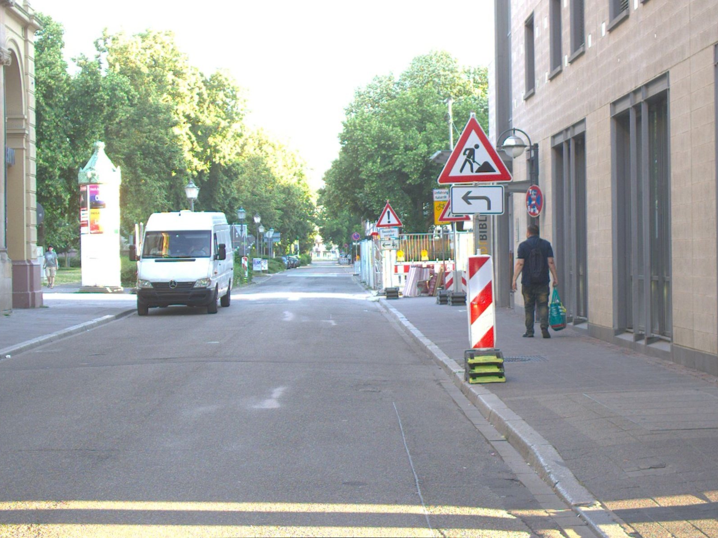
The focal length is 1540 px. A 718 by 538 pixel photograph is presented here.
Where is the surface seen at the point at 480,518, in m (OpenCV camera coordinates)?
(0.71, 1.46, 9.06)

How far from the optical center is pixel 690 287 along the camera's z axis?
1775cm

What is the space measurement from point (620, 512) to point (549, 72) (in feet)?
70.1

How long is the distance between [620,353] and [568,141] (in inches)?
322

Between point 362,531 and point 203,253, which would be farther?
point 203,253

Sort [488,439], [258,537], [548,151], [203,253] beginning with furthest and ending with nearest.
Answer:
1. [203,253]
2. [548,151]
3. [488,439]
4. [258,537]

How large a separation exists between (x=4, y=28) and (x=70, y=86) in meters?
40.6

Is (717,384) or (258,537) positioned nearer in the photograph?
(258,537)

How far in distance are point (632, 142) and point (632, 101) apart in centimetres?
71

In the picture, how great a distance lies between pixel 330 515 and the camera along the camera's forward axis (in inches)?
352

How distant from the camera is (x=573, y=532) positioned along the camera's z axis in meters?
8.62

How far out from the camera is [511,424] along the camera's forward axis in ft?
43.7

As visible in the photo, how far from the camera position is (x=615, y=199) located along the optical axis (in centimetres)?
2282

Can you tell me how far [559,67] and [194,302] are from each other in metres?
12.2

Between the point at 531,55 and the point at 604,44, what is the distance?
920 cm

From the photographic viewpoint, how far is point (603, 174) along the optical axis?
23.9 metres

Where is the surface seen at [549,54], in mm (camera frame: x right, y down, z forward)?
(3678, -4133, 29754)

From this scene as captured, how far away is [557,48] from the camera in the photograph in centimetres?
2869

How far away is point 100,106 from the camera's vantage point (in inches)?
2939

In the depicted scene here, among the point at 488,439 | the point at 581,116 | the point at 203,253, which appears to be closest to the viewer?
the point at 488,439

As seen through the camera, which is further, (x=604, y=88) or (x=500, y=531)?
(x=604, y=88)

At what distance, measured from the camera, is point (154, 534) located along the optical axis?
27.4 feet

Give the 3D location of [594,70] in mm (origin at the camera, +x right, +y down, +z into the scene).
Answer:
(3750, -3148, 24560)
